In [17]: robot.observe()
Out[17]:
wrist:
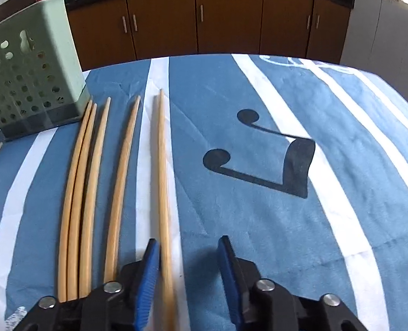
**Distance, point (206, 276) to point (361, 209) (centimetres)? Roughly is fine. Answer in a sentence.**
Going straight from point (206, 276) to point (361, 209) covers 13 cm.

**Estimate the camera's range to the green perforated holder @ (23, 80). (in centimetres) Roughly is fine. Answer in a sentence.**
The scene depth at the green perforated holder @ (23, 80) is 16 cm.

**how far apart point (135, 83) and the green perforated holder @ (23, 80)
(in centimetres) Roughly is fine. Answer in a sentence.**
The real-world distance between point (135, 83) and the green perforated holder @ (23, 80) is approximately 14 cm.

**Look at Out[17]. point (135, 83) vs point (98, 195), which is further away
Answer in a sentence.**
Of point (135, 83) and point (98, 195), the one sitting further away is point (135, 83).

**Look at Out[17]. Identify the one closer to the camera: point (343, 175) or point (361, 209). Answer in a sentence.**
Between point (343, 175) and point (361, 209), the one more in the foreground is point (361, 209).

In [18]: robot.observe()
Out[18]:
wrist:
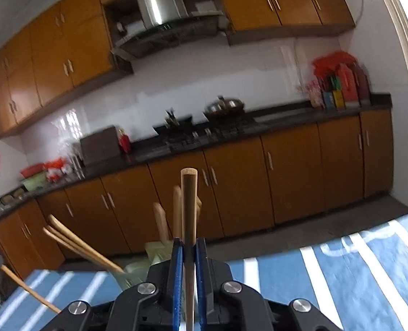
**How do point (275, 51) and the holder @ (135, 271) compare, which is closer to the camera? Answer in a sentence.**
In the depth comparison of point (275, 51) and the holder @ (135, 271), the closer one is the holder @ (135, 271).

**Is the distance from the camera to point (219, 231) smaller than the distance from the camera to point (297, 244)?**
no

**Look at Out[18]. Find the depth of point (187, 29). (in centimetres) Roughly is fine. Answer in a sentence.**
The z-distance from the camera to point (187, 29) is 142 cm.

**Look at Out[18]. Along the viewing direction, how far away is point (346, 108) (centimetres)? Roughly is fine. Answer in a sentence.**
As far as I can tell, point (346, 108) is 140 cm from the camera.

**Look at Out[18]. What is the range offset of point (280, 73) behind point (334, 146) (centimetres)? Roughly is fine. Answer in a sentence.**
The front-to-back separation from point (334, 146) back to point (280, 73) is 42 cm.

